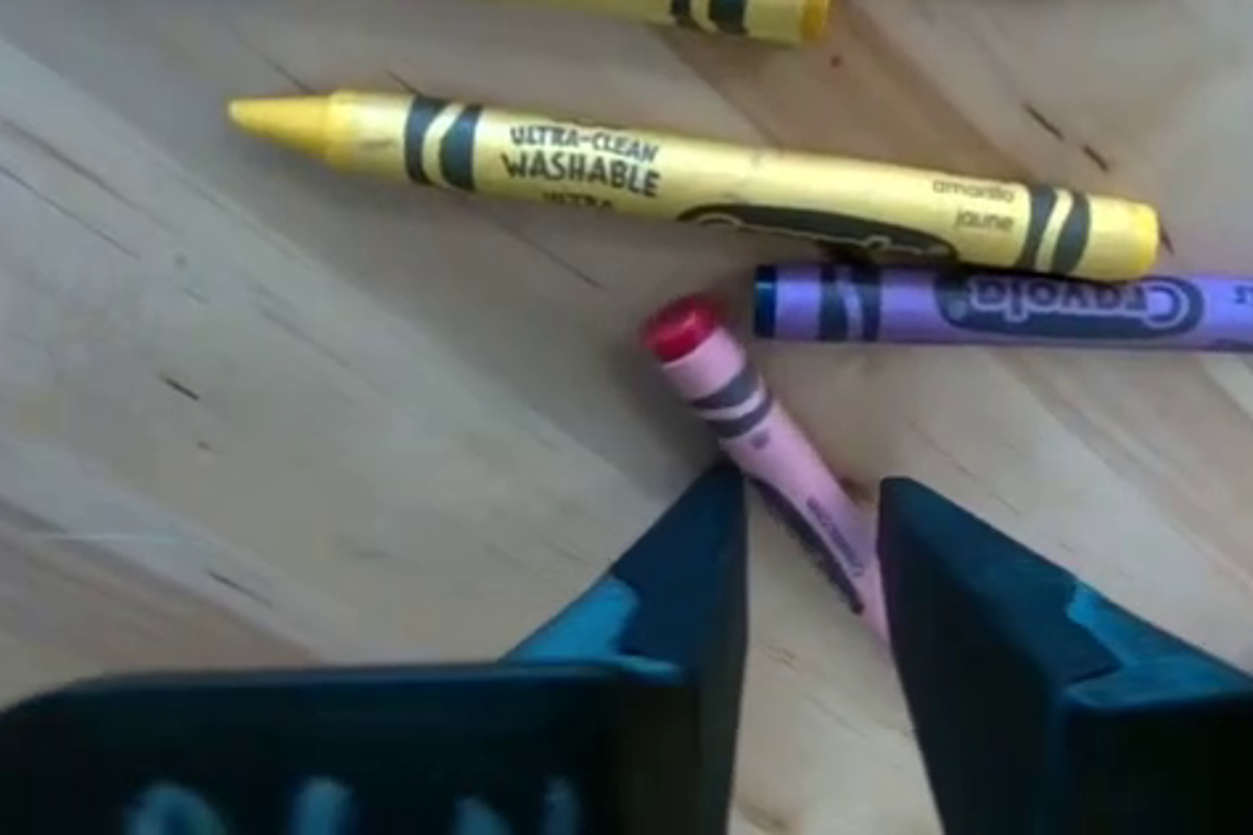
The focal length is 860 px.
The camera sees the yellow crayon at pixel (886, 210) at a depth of 0.08 meters.
